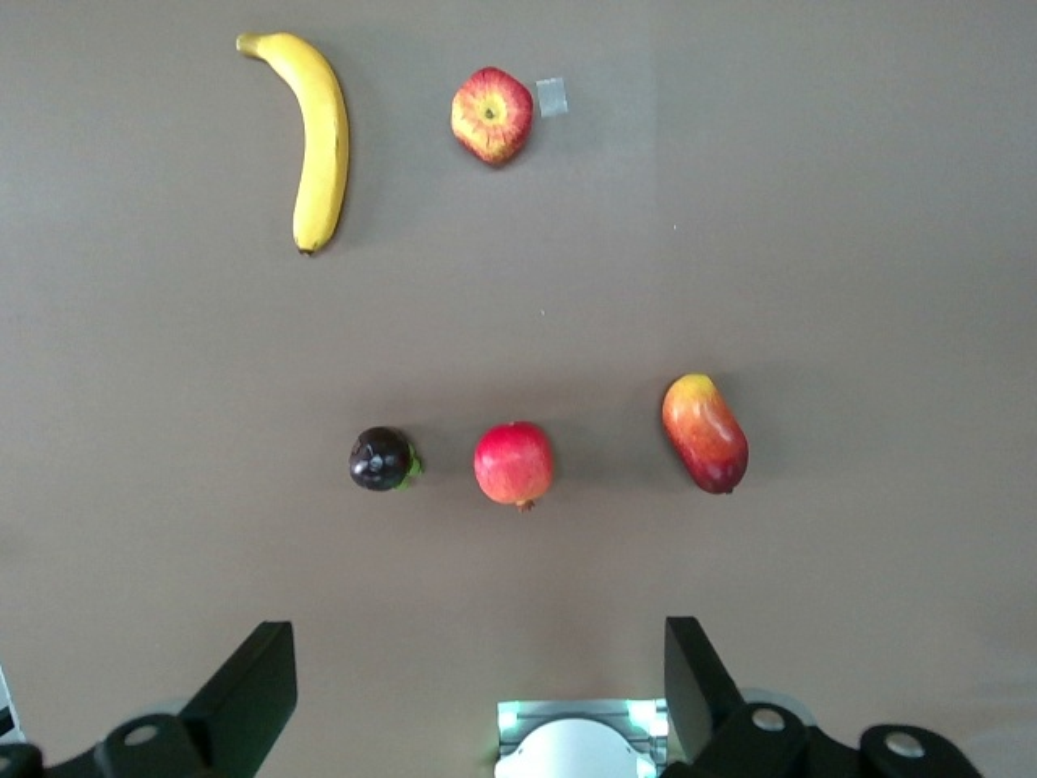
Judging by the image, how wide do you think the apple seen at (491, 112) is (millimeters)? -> 68
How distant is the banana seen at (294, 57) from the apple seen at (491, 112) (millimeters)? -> 179
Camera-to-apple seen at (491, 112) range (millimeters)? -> 513
